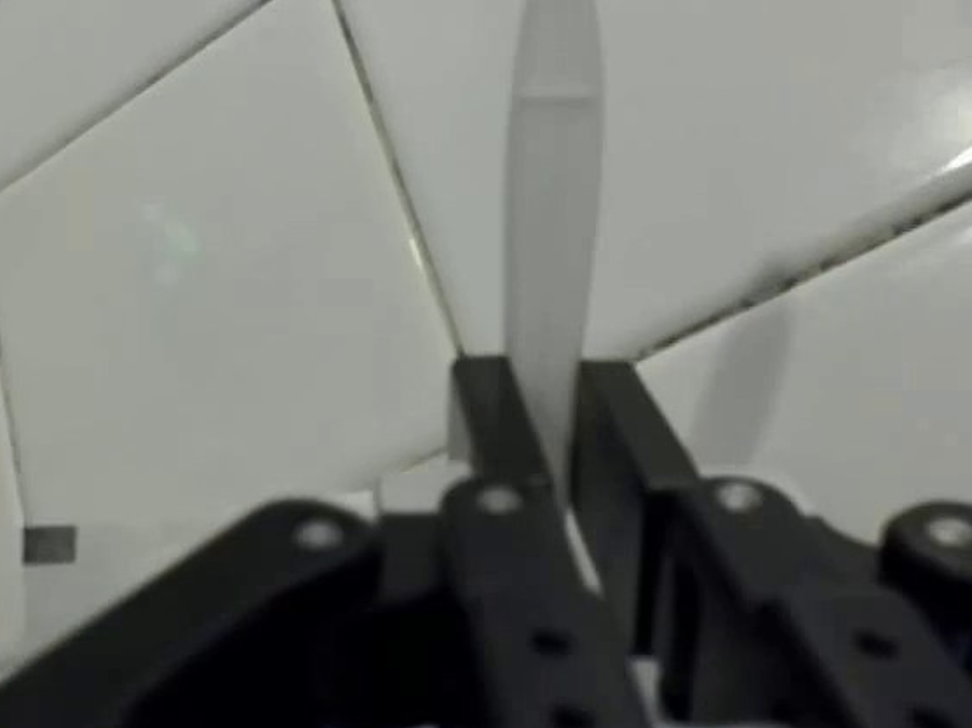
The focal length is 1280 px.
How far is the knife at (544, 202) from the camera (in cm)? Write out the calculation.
Real span ≈ 1.3 cm
Edges: (504, 201), (599, 205)
Span in pixels = √((599 − 504)² + (205 − 201)²) = 95 px
Depth = focal length × real span ÷ span in pixels = 1280 × 1.3 ÷ 95 = 17.5 cm
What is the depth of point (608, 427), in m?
0.152
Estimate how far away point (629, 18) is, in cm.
23.6
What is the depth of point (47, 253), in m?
0.309
